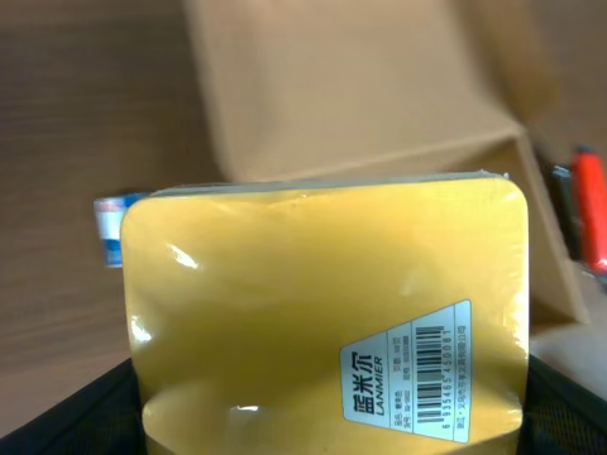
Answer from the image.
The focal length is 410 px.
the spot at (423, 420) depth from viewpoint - 76 mm
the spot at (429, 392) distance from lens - 76 mm
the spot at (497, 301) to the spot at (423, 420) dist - 27 mm
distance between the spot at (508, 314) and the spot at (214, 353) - 56 mm
